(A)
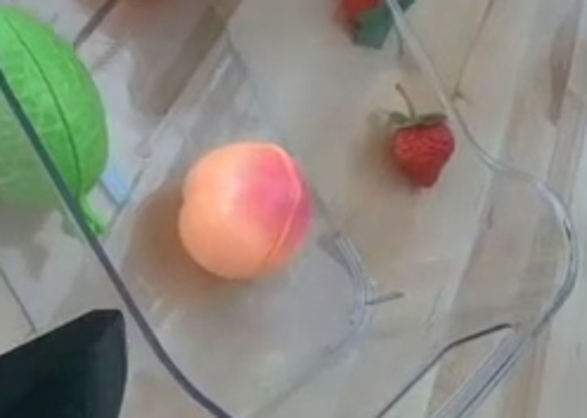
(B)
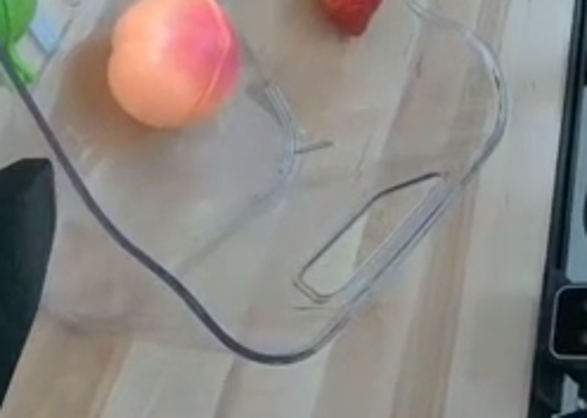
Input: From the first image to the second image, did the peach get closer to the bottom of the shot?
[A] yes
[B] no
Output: [B]
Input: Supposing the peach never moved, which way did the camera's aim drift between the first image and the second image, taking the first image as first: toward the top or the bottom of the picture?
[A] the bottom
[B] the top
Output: [A]
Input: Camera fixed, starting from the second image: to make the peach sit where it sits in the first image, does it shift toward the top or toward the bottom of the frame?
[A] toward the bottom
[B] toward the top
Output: [A]
